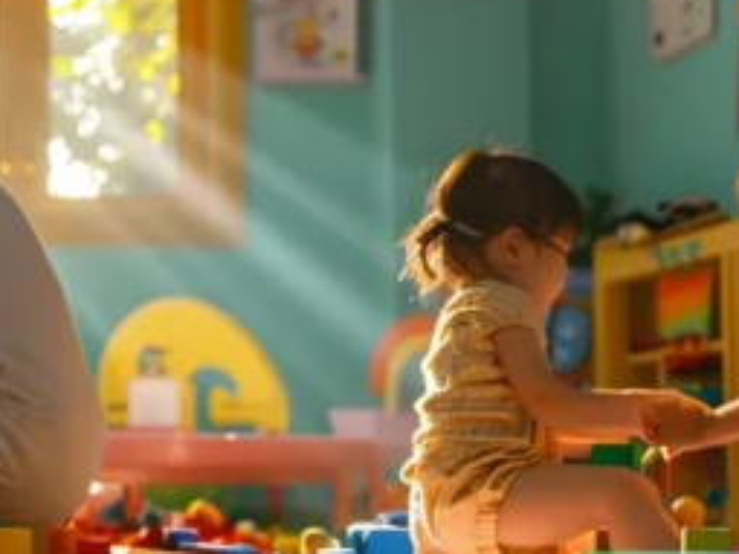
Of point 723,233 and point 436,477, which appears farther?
point 723,233

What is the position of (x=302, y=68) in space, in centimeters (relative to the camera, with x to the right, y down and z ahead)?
(-20, -61, 553)

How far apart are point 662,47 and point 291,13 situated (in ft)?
3.48

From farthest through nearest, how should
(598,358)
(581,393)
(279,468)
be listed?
1. (598,358)
2. (279,468)
3. (581,393)

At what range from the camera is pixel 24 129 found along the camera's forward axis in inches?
217

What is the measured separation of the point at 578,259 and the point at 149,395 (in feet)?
4.04

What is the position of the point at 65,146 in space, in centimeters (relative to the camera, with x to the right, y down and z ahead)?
(-91, -39, 556)

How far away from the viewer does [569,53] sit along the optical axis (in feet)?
18.4

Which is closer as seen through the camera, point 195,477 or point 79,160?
point 195,477

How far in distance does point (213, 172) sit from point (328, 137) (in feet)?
1.16

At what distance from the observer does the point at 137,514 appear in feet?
13.1

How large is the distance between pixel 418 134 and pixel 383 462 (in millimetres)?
1126

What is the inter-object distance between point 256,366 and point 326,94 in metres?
1.00

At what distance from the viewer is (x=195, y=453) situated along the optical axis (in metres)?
4.10

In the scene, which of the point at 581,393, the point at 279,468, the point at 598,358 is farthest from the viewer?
the point at 598,358

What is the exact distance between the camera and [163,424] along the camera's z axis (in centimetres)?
466

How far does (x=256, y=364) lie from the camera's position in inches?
195

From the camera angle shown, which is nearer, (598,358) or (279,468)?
(279,468)

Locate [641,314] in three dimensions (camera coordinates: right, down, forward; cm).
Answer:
(69, 10, 494)

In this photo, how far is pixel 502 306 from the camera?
96.1 inches

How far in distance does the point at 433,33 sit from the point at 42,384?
3.28 m

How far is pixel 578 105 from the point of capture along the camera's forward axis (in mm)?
5628

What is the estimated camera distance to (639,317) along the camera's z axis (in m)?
4.94
